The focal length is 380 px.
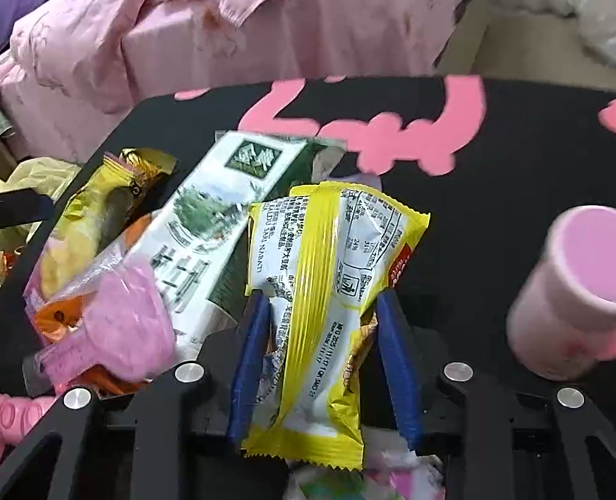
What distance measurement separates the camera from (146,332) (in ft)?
0.47

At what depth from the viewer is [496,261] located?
19.1 cm

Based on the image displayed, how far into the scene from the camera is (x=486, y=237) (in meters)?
0.20

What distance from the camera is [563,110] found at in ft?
0.83

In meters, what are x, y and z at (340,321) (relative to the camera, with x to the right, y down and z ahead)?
(0.010, 0.022, 0.113)

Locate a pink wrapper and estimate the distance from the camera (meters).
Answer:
[123,323], 0.150 meters

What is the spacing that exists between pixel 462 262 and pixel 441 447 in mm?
143

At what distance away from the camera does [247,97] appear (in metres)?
0.34

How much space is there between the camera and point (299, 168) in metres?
0.20

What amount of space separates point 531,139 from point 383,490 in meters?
0.25

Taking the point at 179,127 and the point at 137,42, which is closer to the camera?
the point at 179,127

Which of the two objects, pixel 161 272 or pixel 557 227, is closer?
pixel 557 227

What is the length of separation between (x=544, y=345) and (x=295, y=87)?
0.992ft

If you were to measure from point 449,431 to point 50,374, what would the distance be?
0.586 ft

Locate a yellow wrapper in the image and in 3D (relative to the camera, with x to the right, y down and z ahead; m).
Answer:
[321, 285], at (0.004, 0.010, 0.113)

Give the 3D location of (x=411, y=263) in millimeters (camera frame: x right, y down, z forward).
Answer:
(56, 8, 202)

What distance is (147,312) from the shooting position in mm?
149

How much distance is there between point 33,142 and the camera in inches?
48.81

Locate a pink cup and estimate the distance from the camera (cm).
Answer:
[586, 292], 10.4 cm

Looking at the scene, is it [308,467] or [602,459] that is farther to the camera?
[308,467]

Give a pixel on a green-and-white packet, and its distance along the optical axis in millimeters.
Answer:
(211, 217), 170 millimeters
